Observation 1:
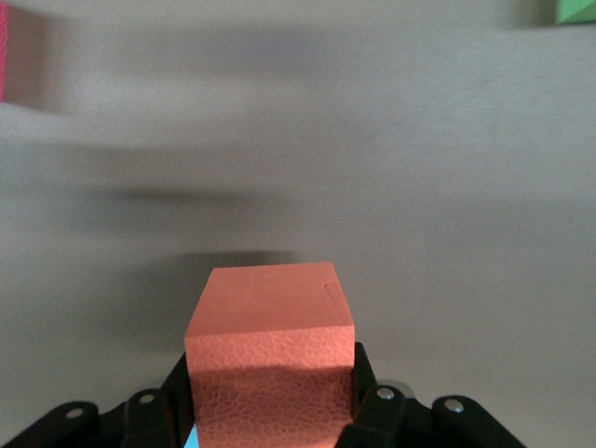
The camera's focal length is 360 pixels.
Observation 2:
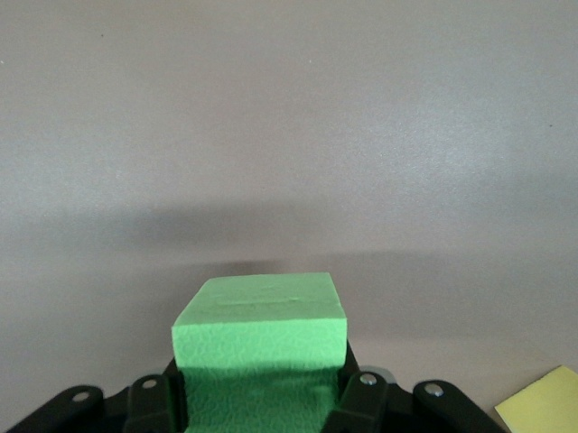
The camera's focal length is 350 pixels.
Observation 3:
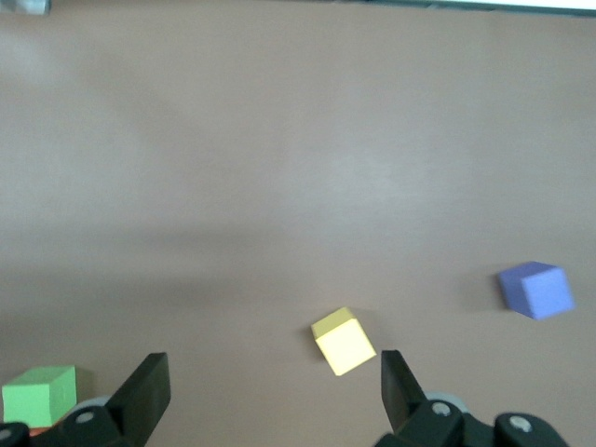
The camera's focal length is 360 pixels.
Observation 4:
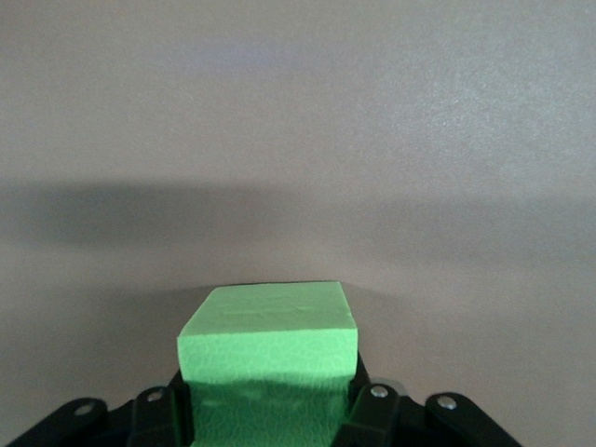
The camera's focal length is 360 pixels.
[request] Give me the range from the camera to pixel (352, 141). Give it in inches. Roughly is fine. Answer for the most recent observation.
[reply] Somewhere near 7 inches.
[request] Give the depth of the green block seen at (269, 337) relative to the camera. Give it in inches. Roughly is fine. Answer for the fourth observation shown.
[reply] Looks like 5 inches.
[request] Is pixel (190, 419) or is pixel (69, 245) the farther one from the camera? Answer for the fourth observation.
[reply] Pixel (69, 245) is the farther one.
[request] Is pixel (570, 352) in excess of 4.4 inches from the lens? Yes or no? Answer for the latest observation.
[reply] Yes.
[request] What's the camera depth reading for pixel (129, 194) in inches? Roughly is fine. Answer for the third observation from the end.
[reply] Maybe 10 inches.
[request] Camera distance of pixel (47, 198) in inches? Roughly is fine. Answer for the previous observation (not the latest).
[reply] 21 inches or so.
